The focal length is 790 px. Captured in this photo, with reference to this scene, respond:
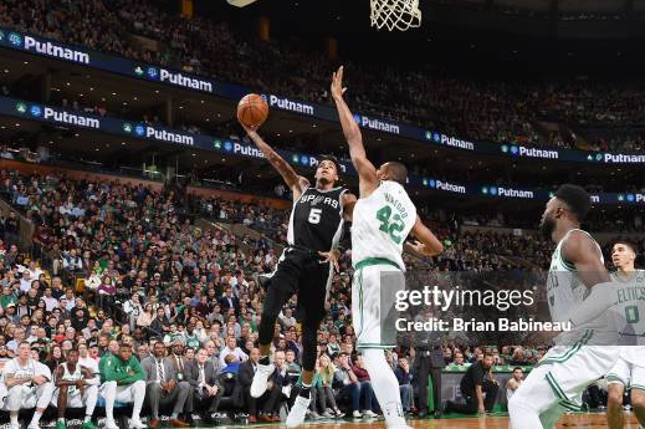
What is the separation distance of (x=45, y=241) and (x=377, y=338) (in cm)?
1579

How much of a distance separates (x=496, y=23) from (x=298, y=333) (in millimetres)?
28164

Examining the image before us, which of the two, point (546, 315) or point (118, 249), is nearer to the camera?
point (118, 249)

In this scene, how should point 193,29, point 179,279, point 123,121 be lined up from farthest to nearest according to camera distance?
point 193,29 → point 123,121 → point 179,279

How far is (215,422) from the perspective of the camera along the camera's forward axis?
42.3 ft

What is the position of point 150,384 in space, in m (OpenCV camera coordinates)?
(-2.72, 2.70, 12.52)

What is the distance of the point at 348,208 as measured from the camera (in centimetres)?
713

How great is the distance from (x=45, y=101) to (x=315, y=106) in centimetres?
1098

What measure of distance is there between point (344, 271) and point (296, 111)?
9.44 m

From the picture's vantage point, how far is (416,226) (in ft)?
19.4

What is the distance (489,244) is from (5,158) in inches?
907

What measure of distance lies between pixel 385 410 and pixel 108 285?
13.6 metres

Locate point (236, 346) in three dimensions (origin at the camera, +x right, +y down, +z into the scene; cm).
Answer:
(-163, 250, 1503)

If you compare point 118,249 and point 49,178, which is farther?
point 49,178

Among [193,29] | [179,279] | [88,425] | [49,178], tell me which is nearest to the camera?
[88,425]

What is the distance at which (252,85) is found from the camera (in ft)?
107

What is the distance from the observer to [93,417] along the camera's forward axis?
12321mm

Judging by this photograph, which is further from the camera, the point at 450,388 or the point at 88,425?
the point at 450,388

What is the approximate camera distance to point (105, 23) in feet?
101

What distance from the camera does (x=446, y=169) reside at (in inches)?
1699

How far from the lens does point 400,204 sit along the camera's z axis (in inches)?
234

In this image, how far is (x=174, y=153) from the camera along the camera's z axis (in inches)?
1263

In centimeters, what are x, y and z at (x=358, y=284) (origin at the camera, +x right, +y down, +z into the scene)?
(27, 52, 589)
